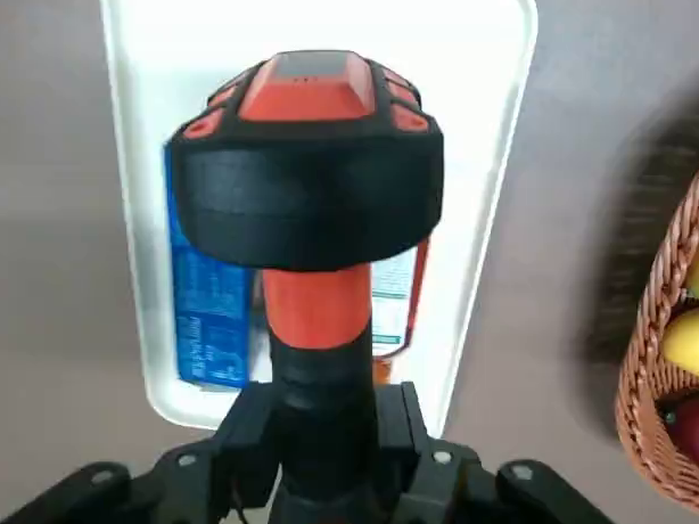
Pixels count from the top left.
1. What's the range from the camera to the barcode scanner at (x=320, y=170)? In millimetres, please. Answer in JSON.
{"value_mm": 74}
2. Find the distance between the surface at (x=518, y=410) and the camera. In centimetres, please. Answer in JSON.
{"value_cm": 38.3}
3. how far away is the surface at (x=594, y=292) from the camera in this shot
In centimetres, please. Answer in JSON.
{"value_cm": 33.3}
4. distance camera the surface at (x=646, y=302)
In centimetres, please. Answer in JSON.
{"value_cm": 26.9}
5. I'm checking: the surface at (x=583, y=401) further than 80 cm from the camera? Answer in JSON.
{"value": false}
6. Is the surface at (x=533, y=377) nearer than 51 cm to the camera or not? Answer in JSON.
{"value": true}
